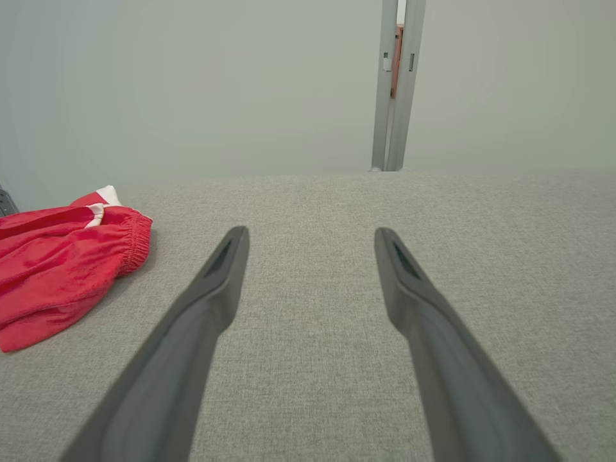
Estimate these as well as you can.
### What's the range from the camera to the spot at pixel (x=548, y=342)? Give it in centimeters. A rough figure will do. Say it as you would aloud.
Twenty-one centimetres.

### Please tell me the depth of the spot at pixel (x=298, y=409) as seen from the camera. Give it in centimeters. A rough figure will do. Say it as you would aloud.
Nineteen centimetres.

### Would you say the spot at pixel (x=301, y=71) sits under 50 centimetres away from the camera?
No.

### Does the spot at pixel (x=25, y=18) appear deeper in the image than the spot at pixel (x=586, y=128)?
No.

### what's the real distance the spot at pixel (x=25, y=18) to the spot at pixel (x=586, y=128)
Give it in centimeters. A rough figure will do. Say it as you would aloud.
One hundred twenty-six centimetres.

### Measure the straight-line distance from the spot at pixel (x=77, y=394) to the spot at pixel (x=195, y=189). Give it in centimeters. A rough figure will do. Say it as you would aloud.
Twenty-nine centimetres.

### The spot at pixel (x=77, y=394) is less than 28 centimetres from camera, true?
Yes.

